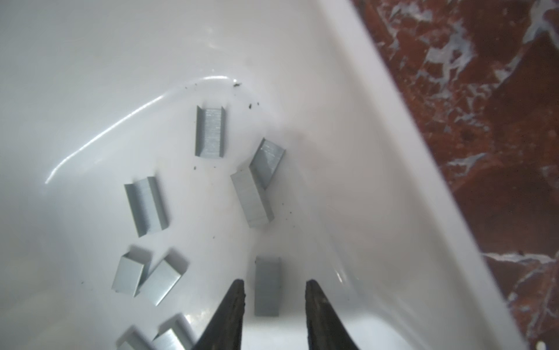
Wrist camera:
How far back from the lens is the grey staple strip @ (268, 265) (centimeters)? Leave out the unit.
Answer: 10.3
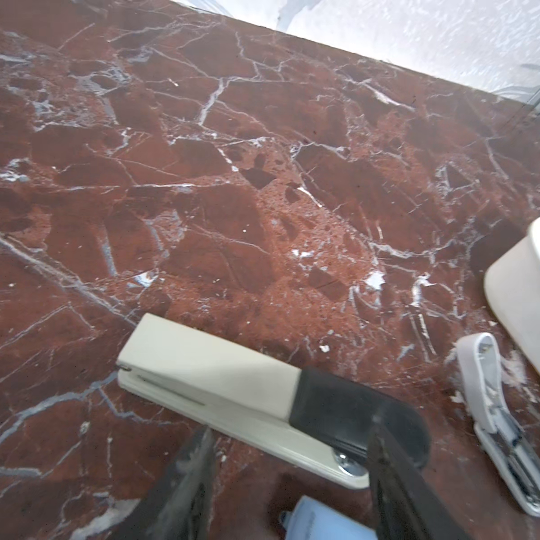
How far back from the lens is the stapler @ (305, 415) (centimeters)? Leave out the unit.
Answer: 13.0
